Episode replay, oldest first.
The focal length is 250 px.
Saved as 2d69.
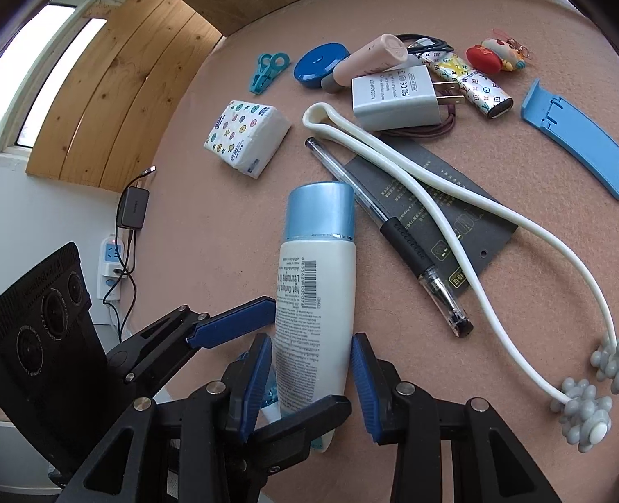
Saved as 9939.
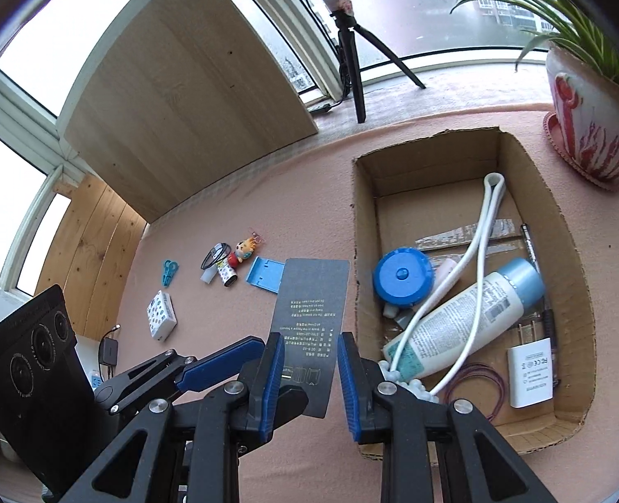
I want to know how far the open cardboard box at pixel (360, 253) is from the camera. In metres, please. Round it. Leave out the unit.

0.20

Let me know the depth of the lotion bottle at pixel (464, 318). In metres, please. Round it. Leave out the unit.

0.15

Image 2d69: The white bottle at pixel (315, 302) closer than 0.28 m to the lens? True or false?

true

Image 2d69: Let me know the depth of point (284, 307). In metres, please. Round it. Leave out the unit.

0.12

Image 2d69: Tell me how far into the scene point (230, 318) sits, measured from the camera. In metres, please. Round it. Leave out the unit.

0.14

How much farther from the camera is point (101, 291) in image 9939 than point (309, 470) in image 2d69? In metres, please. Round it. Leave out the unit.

0.38

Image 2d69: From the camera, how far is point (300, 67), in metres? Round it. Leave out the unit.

0.17

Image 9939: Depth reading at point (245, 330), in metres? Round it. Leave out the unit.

0.29

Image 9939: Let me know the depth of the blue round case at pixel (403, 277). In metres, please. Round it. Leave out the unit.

0.19

